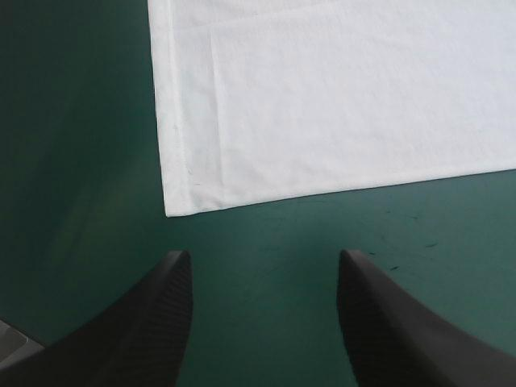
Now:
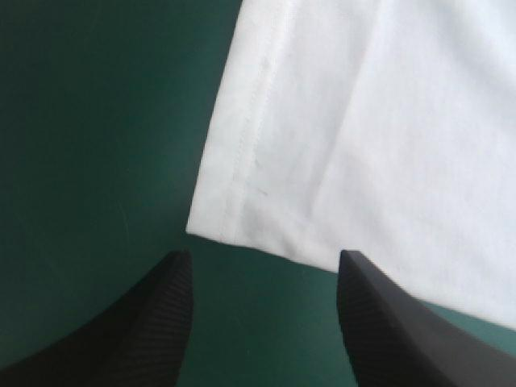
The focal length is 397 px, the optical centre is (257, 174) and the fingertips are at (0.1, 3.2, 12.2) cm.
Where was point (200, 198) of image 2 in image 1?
[167, 198]
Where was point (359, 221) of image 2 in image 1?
[245, 176]
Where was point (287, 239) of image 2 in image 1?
[216, 199]
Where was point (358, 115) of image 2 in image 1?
[225, 130]
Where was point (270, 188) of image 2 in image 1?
[200, 180]
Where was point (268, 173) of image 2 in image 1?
[196, 174]
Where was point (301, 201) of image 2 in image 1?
[216, 180]
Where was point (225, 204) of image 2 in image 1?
[181, 196]
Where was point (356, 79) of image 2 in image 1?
[217, 116]
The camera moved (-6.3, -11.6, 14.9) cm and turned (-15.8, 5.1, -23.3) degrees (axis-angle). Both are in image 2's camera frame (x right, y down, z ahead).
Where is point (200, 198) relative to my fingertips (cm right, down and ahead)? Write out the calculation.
In image 1: (167, 198)
Lens distortion: small
Corrected for the turn = (167, 198) rotated by (15.8, -5.1, 23.3) degrees = (146, 41)
Shift in y = 41 - 198 = -157 px
Pixels from centre = 41 - 174 = -133 px
Depth = (focal length * move down - pixels from centre * move ahead) / shift = (397 * (-11.6) - (-133) * 14.9) / (-157) = (-4605.2 - (-1981.7)) / (-157) = -2623.5 / (-157) = 16.7 cm
Right of the camera = (x - centre x) * depth / focal length = (200 - 257) * 16.7 / 397 = -2.4 cm
Down from the camera = (y - centre y) * depth / focal length = (198 - 174) * 16.7 / 397 = 1.0 cm
Offset = (right, down, depth) - fingertips = (-2.4, 1.0, 16.7) - (0.1, 3.2, 12.2) = (-2.5, -2.2, 4.5) cm
Would the fingertips close on that exact spot? no
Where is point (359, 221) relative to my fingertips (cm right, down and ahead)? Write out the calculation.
In image 1: (245, 176)
Lens distortion: small
Corrected for the turn = (245, 176) rotated by (15.8, -5.1, 23.3) degrees = (232, 54)
Shift in y = 54 - 221 = -167 px
Pixels from centre = 54 - 174 = -120 px
Depth = (focal length * move down - pixels from centre * move ahead) / shift = (397 * (-11.6) - (-120) * 14.9) / (-167) = (-4605.2 - (-1788)) / (-167) = -2817.2 / (-167) = 16.9 cm
Right of the camera = (x - centre x) * depth / focal length = (359 - 257) * 16.9 / 397 = 4.3 cm
Down from the camera = (y - centre y) * depth / focal length = (221 - 174) * 16.9 / 397 = 2.0 cm
Offset = (right, down, depth) - fingertips = (4.3, 2.0, 16.9) - (0.1, 3.2, 12.2) = (4.2, -1.2, 4.7) cm
Would the fingertips close on that exact spot? no
